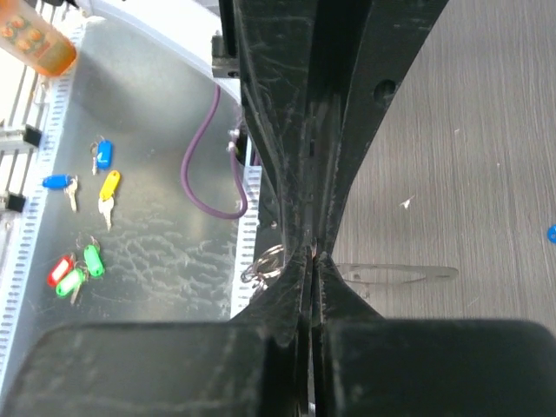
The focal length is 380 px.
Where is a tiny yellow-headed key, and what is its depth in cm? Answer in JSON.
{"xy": [114, 175], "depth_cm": 57.8}
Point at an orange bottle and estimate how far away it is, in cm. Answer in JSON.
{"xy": [6, 19], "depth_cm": 54.2}
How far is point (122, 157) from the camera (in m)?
0.590
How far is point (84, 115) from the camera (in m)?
0.627
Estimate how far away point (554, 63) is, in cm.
50.0
